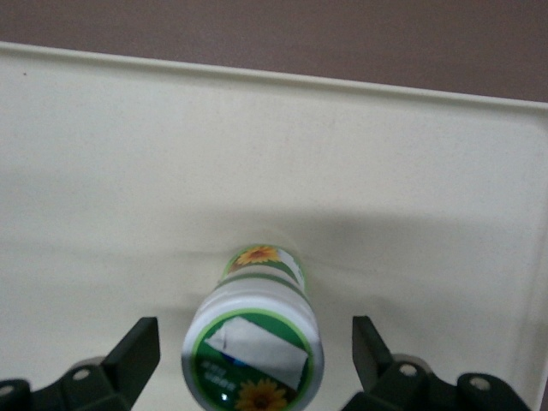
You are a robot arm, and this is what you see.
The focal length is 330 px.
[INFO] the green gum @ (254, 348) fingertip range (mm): 36
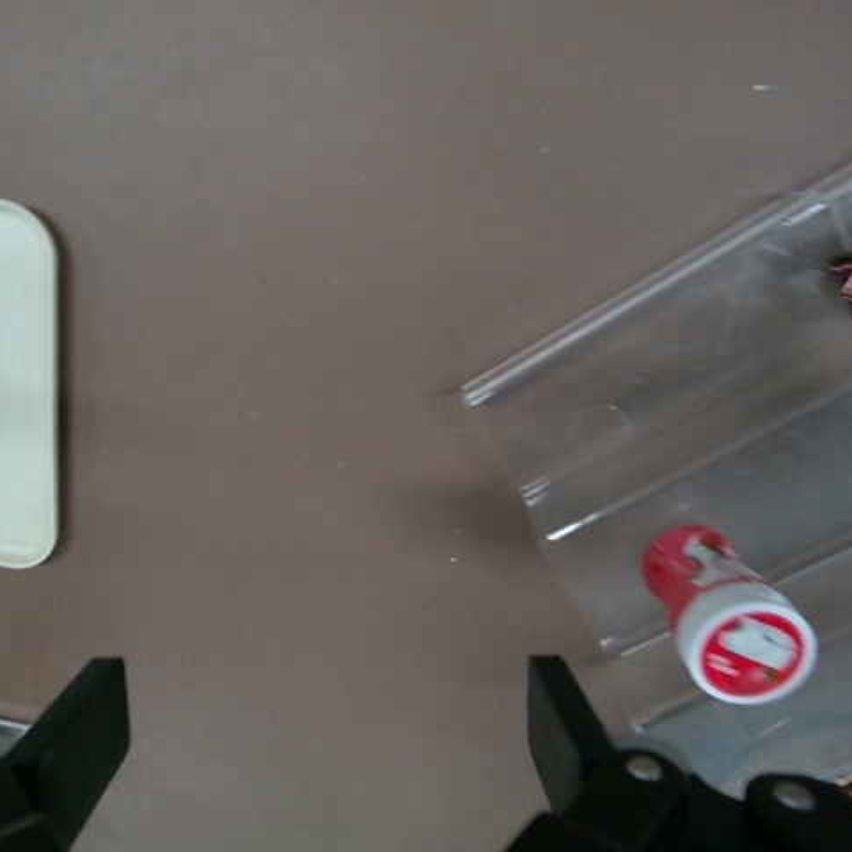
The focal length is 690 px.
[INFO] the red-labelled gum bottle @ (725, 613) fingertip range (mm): 220
